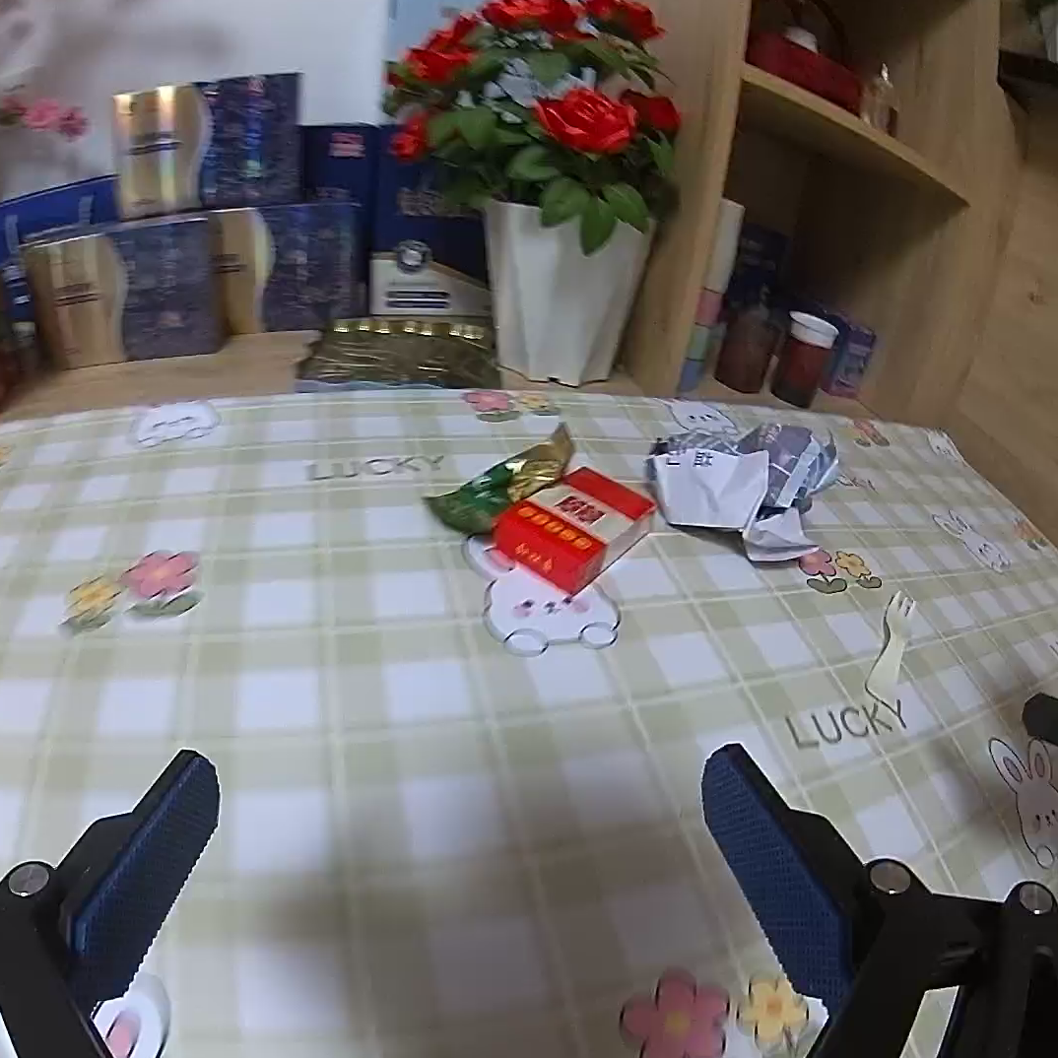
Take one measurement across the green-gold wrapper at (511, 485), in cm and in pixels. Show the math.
Real size ~ 9.1 cm
Endpoints: (443, 524), (574, 450)
Size in pixels = sqrt((574 - 443)**2 + (524 - 450)**2) = 150 px
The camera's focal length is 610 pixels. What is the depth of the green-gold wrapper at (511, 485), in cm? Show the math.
Distance from the camera = focal length * real size / size in pixels = 610 * 9.1 / 150 = 37.0 cm
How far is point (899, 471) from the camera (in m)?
0.521
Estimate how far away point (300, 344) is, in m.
0.652
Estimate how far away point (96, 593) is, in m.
0.288
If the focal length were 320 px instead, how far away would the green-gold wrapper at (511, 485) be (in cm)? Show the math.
Distance from the camera = focal length * real size / size in pixels = 320 * 9.1 / 150 = 19.4 cm
